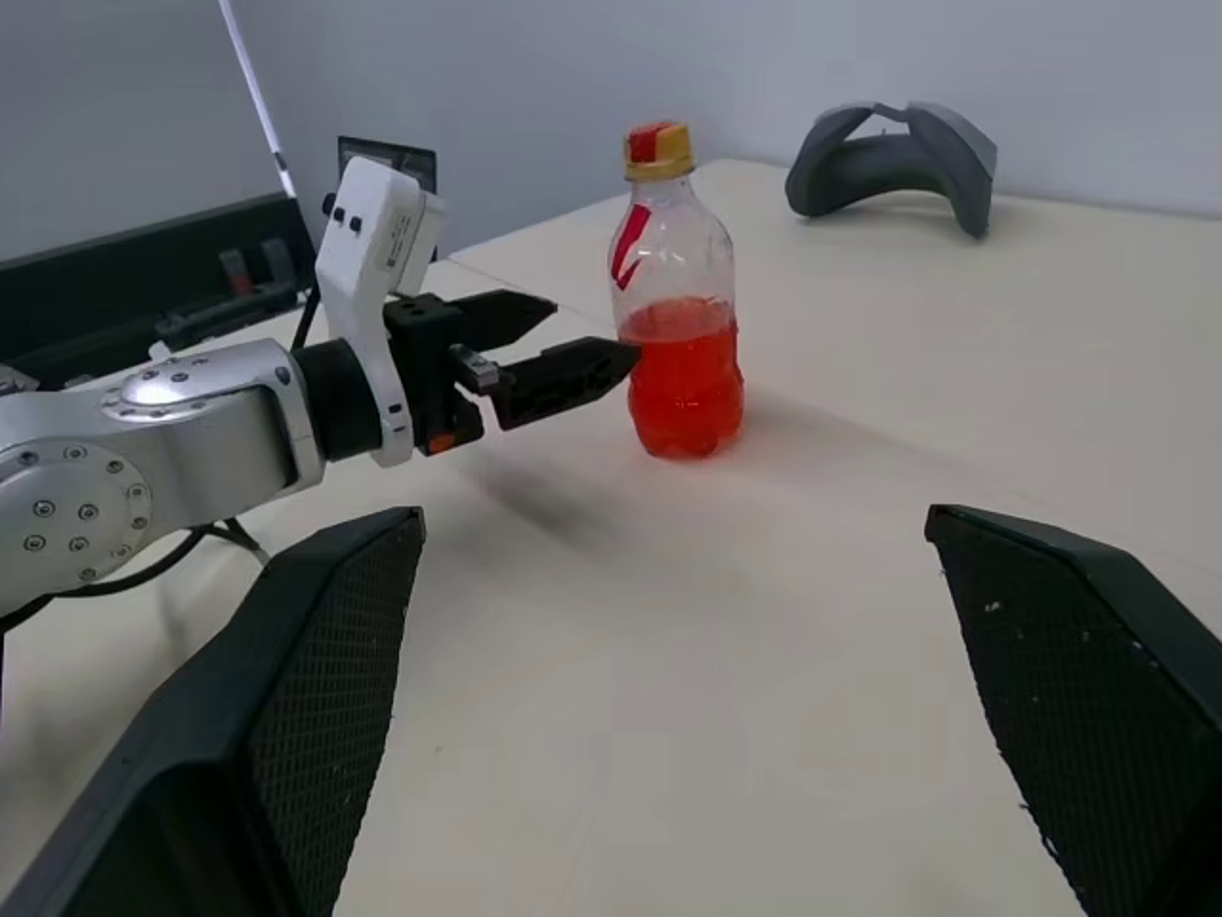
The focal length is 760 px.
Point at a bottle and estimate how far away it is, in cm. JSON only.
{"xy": [673, 253], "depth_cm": 34.1}
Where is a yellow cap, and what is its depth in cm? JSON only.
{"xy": [655, 148], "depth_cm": 33.1}
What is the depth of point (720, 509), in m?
0.366
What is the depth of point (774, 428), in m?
0.418
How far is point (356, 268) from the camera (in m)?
0.282
